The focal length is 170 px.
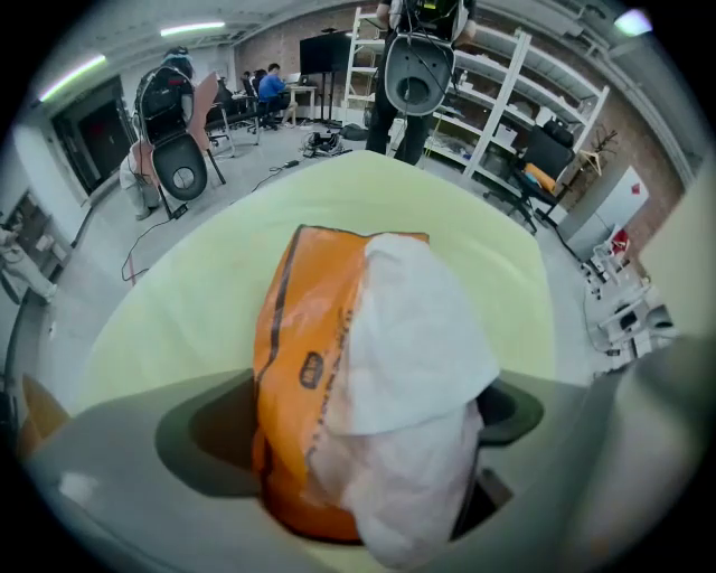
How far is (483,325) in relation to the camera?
0.15 metres

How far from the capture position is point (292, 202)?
0.21 m

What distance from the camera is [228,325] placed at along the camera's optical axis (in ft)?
0.38

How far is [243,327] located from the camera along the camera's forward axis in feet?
0.38

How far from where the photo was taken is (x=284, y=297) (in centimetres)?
7.5

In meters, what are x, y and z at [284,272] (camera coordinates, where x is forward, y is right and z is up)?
(0.081, -0.041, 0.007)

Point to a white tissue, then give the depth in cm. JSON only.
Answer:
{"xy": [415, 336], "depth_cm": 6.4}

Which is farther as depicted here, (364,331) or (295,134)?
(295,134)

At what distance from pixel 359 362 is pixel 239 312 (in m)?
0.12

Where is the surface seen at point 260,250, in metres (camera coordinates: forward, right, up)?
(0.157, -0.108, 0.037)

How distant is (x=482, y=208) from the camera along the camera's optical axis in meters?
0.30

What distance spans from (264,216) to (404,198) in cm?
20.7

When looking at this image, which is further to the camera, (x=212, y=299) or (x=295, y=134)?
(x=295, y=134)

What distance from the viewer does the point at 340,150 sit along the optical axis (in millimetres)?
1461

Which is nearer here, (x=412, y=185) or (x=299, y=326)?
(x=299, y=326)

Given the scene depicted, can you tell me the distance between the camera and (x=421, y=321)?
6.4cm

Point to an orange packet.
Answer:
[302, 370]

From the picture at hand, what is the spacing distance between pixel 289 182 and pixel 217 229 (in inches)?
5.25

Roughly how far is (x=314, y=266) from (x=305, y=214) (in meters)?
0.15
